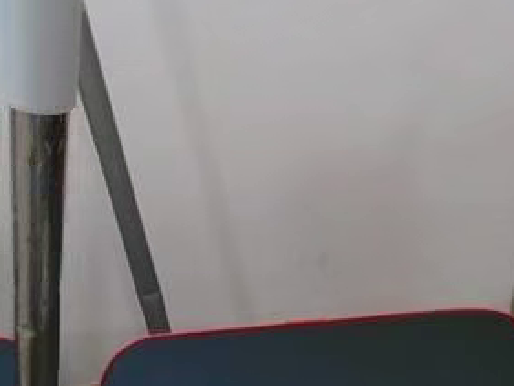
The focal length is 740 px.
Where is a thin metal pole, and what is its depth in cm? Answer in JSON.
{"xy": [37, 134], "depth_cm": 20.9}
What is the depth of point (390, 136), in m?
0.828
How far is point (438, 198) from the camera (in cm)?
89.6
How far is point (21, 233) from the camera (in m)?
0.231
